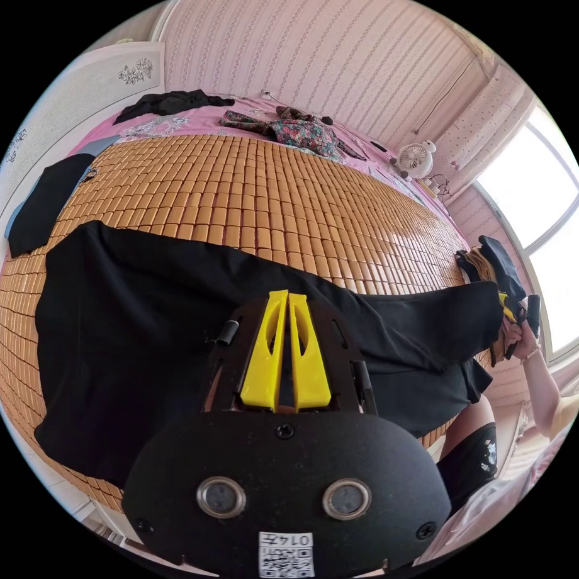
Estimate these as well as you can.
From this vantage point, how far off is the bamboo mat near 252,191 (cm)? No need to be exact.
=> 38 centimetres
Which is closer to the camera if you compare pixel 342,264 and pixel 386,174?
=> Pixel 342,264
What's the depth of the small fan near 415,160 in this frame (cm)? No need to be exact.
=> 92 centimetres
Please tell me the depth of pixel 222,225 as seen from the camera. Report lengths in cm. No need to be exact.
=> 32 centimetres
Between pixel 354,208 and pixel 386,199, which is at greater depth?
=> Pixel 386,199
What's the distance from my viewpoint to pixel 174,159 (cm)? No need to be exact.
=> 37 centimetres
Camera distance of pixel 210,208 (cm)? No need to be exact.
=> 33 centimetres
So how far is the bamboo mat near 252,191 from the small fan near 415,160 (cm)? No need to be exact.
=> 140 centimetres
